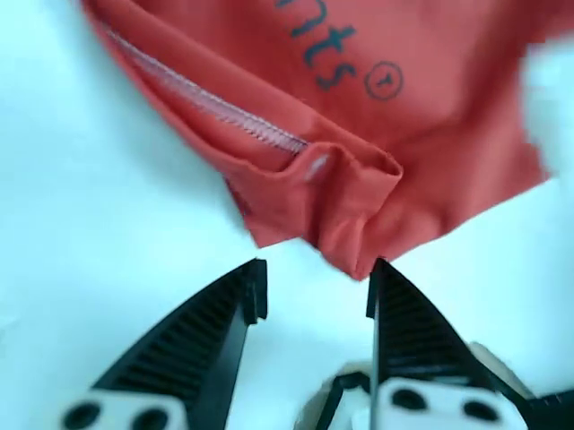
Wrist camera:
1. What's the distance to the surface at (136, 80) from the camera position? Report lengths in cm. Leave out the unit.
14.7
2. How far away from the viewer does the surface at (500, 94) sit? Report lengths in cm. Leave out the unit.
15.4
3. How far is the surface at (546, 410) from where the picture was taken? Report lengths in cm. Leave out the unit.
22.1
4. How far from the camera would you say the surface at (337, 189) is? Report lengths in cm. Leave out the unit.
16.3
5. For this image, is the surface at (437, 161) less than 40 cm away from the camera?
yep
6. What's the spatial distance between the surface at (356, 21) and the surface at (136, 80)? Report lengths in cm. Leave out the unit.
8.1
